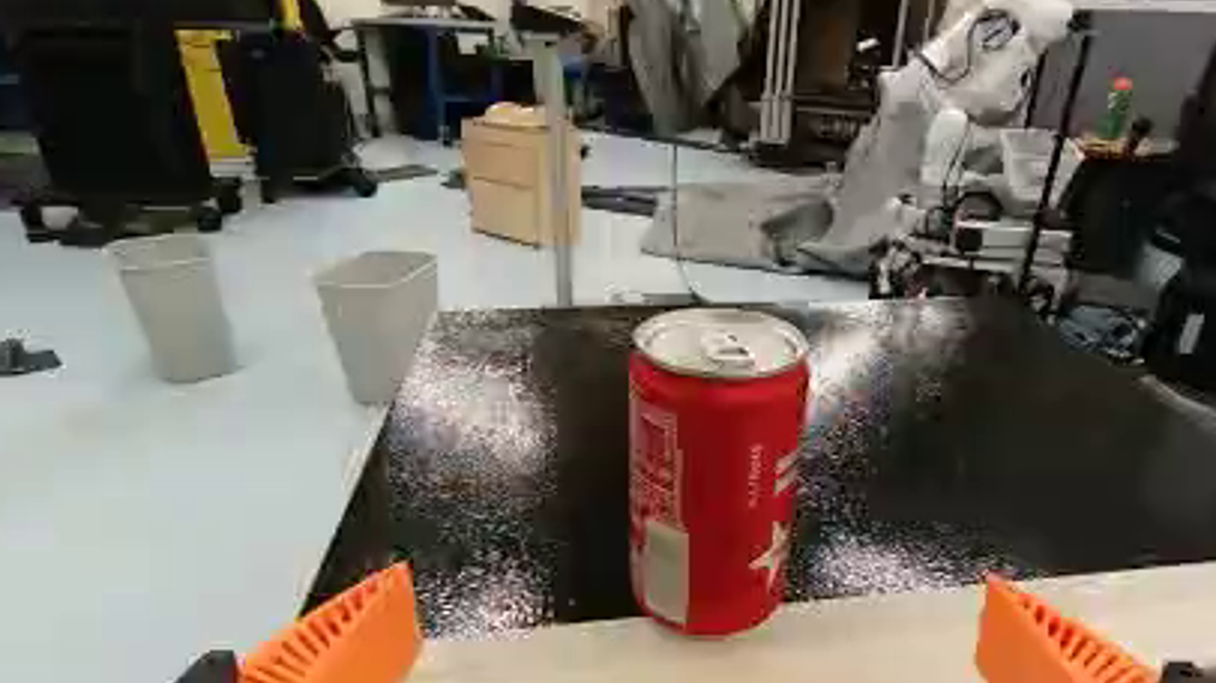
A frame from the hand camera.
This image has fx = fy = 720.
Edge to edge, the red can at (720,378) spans 5.1 cm.
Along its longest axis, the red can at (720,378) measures 11.1 cm.
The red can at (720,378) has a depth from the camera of 20.4 cm.
